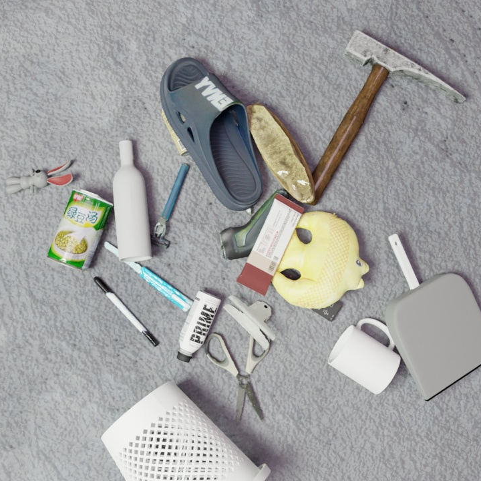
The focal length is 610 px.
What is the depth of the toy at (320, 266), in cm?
99.8
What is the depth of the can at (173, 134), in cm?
101.4
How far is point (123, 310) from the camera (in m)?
1.00
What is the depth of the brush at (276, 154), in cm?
100.6
